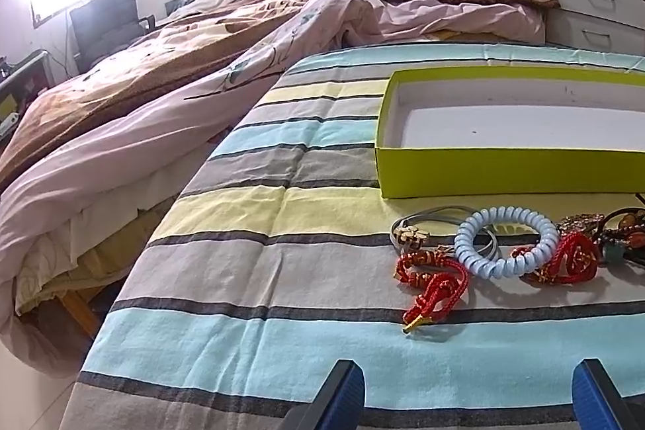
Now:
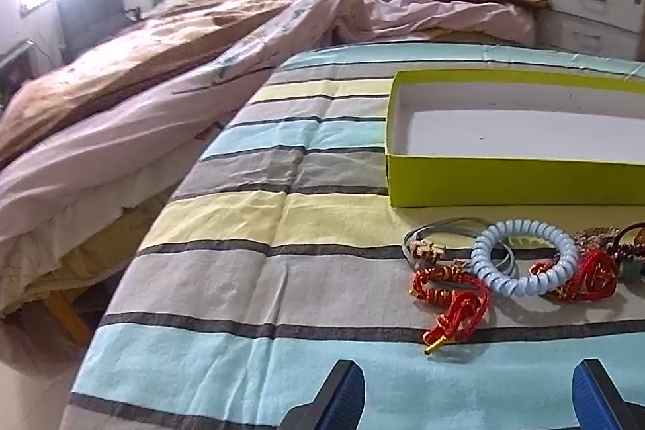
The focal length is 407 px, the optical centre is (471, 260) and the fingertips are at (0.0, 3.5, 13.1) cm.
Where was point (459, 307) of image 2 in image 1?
[436, 288]
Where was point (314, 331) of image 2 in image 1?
[303, 312]
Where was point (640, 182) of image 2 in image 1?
[632, 170]
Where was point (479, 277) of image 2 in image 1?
[459, 261]
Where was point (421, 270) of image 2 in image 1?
[405, 254]
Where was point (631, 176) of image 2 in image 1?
[622, 165]
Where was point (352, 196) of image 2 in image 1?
[346, 189]
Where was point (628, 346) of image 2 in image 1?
[610, 329]
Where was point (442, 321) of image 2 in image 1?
[419, 301]
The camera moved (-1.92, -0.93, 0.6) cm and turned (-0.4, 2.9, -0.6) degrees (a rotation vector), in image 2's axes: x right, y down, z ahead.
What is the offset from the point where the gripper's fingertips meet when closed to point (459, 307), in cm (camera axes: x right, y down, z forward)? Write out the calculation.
Same point in image 1: (436, 288)
Lens distortion: small
Without the rotation = (436, 288) rotated by (0.4, -2.9, 0.6) degrees = (415, 285)
Disparity in x = 415 - 459 = -44 px
Pixels from centre = 415 - 471 = -56 px
Depth = (focal length * move right - pixels from centre * move ahead) / disparity = (407 * (-1.92) - (-56) * 0.6) / (-44) = (-781.44 - (-33.6)) / (-44) = -747.84 / (-44) = 17.0 cm
Right of the camera = (x - centre x) * depth / focal length = (459 - 471) * 17.0 / 407 = -0.5 cm
Down from the camera = (y - centre y) * depth / focal length = (307 - 260) * 17.0 / 407 = 2.0 cm
Offset = (right, down, depth) - fingertips = (-0.5, 2.0, 17.0) - (0.0, 3.5, 13.1) = (-0.5, -1.5, 3.9) cm
Would the fingertips close on that exact spot? no
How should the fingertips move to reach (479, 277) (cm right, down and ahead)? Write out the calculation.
Same point in image 1: (459, 261)
Lens distortion: small
Without the rotation = (459, 261) rotated by (0.4, -2.9, 0.6) degrees = (438, 258)
Disparity in x = 438 - 479 = -41 px
Pixels from centre = 438 - 471 = -33 px
Depth = (focal length * move right - pixels from centre * move ahead) / disparity = (407 * (-1.92) - (-33) * 0.6) / (-41) = (-781.44 - (-19.8)) / (-41) = -761.64 / (-41) = 18.6 cm
Right of the camera = (x - centre x) * depth / focal length = (479 - 471) * 18.6 / 407 = 0.4 cm
Down from the camera = (y - centre y) * depth / focal length = (277 - 260) * 18.6 / 407 = 0.8 cm
Offset = (right, down, depth) - fingertips = (0.4, 0.8, 18.6) - (0.0, 3.5, 13.1) = (0.4, -2.7, 5.5) cm
Would the fingertips close on that exact spot? no
